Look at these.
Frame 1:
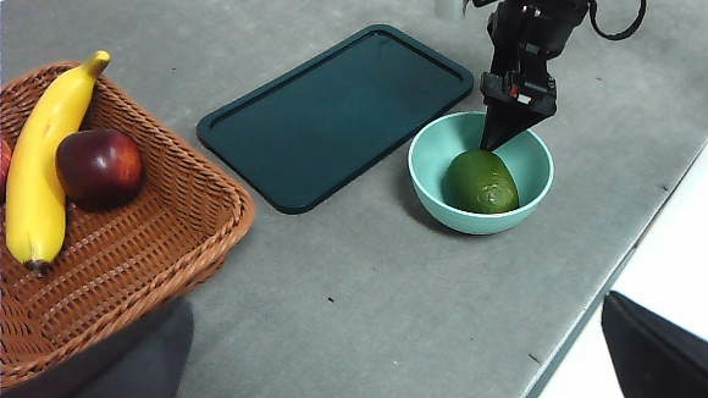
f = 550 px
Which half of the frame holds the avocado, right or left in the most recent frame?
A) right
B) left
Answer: A
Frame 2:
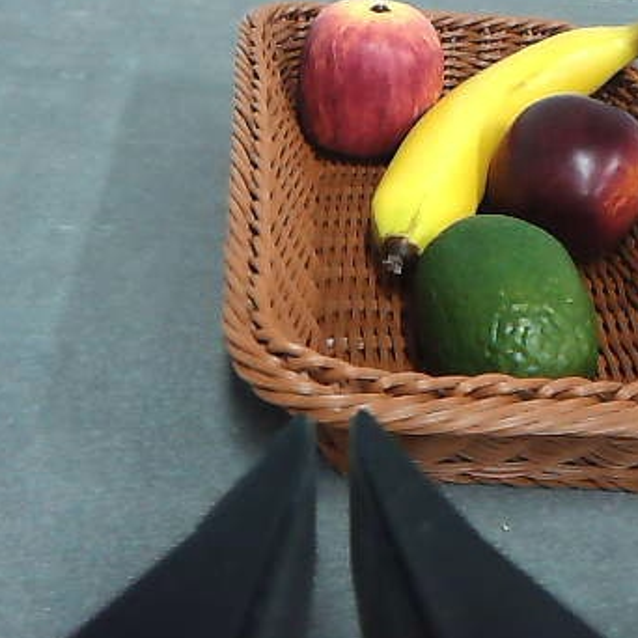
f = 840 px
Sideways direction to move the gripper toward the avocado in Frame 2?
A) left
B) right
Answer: B
